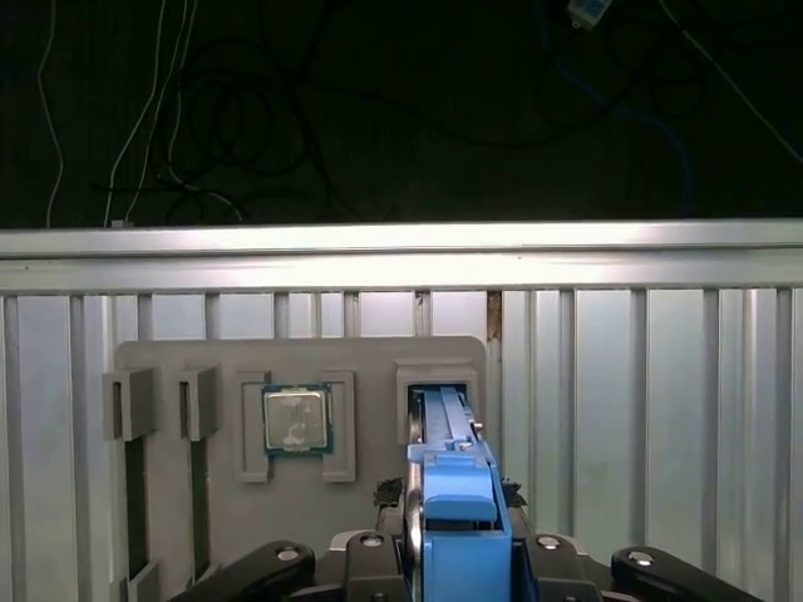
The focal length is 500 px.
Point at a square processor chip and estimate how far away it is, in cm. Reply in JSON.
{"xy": [297, 419], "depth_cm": 25.9}
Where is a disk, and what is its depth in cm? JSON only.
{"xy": [456, 499], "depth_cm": 12.1}
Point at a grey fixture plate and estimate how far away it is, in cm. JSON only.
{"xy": [365, 364], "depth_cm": 26.9}
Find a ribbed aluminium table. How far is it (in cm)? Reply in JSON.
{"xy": [627, 378], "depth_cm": 27.4}
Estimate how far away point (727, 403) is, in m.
0.272
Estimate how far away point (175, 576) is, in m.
0.274
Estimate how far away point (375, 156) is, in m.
1.106
